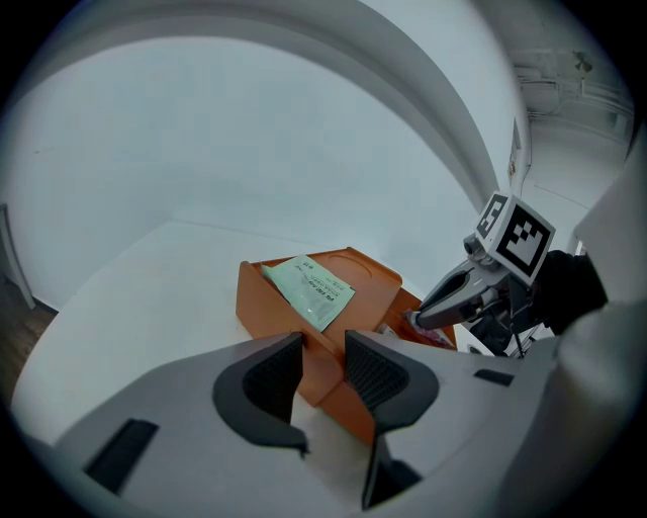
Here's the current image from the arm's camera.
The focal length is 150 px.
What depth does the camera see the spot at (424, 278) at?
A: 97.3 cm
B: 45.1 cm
A
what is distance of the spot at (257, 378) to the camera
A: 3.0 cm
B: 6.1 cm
B
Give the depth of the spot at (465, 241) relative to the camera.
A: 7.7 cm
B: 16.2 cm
B
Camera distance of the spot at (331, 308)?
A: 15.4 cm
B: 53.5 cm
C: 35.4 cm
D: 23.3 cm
A
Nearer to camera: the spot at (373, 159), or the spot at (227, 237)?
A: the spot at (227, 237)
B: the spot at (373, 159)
A
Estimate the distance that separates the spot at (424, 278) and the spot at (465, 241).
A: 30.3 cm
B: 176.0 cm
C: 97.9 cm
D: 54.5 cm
C
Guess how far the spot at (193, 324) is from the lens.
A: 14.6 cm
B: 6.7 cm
A
